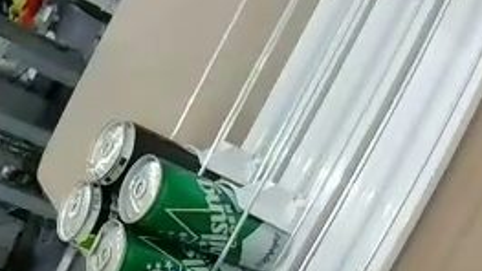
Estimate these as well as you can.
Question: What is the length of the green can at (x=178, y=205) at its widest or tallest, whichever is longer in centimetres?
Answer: 13.2 cm

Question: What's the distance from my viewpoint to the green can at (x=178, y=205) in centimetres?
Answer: 46.0 cm

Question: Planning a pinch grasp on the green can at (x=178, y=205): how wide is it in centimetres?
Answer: 5.1 cm

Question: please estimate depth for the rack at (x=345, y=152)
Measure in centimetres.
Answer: 50.4 cm

